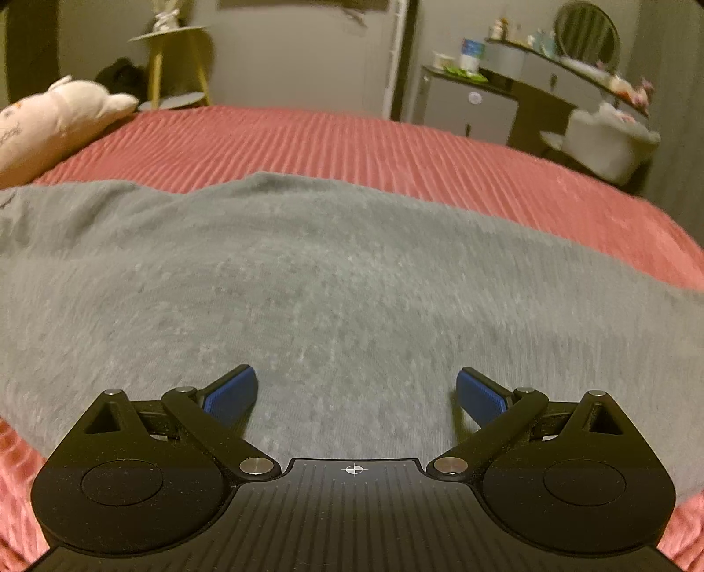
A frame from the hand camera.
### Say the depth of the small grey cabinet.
1174 millimeters.

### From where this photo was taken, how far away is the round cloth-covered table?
This photo doesn't show any round cloth-covered table.

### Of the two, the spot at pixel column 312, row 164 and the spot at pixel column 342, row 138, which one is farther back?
The spot at pixel column 342, row 138.

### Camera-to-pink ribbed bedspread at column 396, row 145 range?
402 millimeters.

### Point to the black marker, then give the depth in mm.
I can't tell, because I don't see any black marker.

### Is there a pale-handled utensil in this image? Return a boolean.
False

